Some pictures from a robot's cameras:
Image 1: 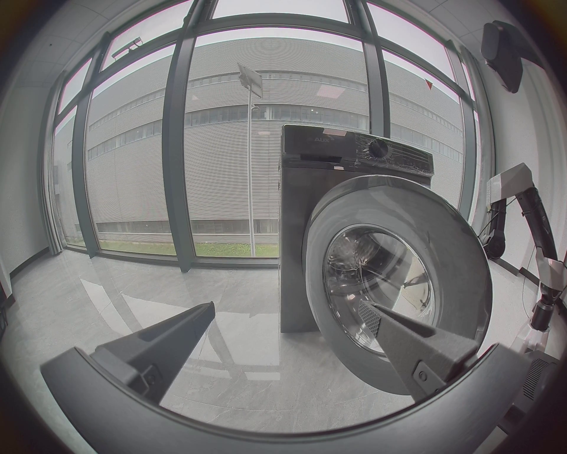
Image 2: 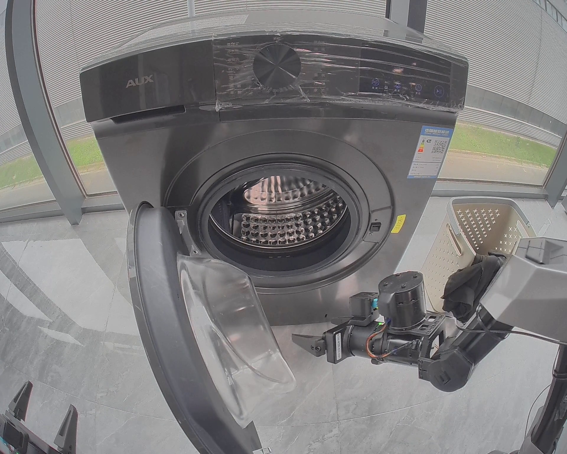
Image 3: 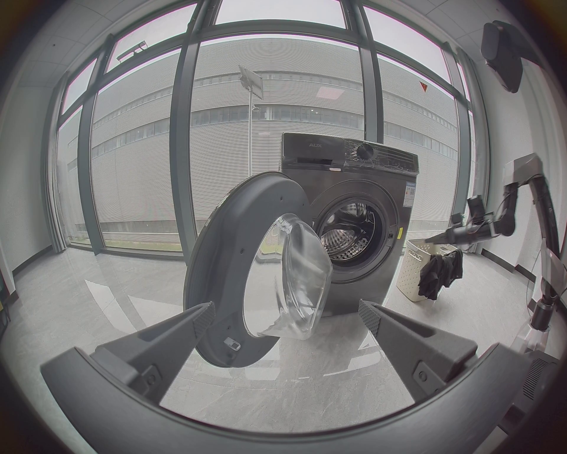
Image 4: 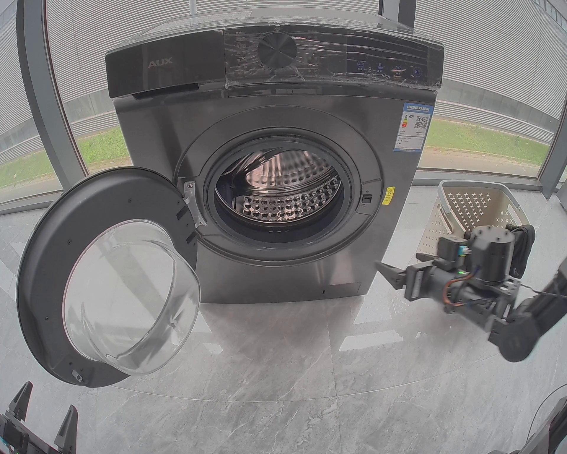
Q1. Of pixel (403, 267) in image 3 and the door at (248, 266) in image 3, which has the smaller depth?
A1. The door at (248, 266) in image 3

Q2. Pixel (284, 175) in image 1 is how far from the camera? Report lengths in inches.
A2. 16.2 inches

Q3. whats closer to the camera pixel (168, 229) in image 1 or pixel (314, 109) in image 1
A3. Pixel (314, 109) in image 1

